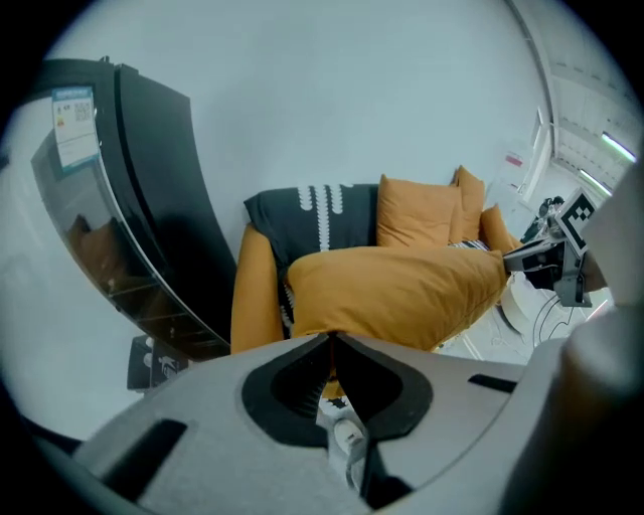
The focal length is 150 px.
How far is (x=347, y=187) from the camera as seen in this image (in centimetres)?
60.7

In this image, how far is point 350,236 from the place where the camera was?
2.284 ft

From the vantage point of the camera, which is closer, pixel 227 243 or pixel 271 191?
pixel 271 191

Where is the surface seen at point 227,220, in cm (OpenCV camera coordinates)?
(-40.8, -15.8, 56.1)

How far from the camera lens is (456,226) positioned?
0.760m

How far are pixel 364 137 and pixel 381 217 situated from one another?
35.6cm

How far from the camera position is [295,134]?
1.489 ft

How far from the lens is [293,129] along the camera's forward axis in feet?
1.444

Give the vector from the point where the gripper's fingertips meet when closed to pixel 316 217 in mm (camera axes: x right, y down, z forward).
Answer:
(-46, -219, 493)

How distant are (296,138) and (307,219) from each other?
31.3cm

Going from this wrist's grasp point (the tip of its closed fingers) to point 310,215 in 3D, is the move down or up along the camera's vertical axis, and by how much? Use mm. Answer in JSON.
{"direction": "up", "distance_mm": 224}

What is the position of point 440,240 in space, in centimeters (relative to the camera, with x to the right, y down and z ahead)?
(61.1, -9.5, 70.2)

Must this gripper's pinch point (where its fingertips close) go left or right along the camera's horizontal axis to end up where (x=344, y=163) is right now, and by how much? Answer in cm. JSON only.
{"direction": "right", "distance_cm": 7.1}

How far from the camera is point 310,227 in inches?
24.12

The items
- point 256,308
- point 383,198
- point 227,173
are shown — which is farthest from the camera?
point 383,198

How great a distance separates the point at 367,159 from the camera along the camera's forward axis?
601mm

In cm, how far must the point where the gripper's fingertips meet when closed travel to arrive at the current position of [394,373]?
6.0

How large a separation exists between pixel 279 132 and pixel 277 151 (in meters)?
0.069

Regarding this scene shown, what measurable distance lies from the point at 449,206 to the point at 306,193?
746mm

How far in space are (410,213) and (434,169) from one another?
494 mm

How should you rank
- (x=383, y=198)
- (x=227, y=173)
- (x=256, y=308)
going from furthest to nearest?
1. (x=383, y=198)
2. (x=227, y=173)
3. (x=256, y=308)

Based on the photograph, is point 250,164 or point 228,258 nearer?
point 250,164

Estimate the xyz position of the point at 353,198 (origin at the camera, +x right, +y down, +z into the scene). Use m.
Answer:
(0.118, -0.257, 0.619)

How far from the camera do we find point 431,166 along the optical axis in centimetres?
72.2

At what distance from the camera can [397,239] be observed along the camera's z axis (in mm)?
631

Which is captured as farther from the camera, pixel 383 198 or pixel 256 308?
pixel 383 198

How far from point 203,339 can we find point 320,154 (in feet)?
3.045
